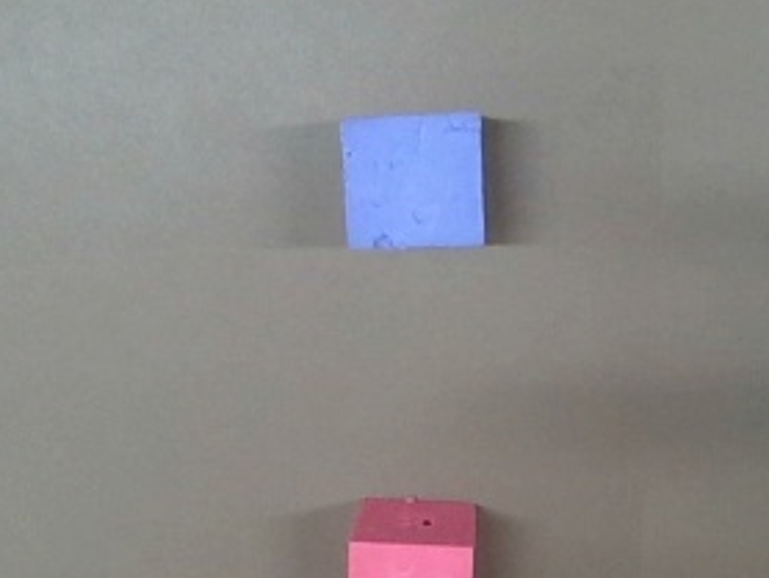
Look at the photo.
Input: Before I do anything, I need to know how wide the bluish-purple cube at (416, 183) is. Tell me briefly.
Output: 6 cm, roughly.
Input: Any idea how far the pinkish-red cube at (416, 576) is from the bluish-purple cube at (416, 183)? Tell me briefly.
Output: Around 19 cm, point to point.
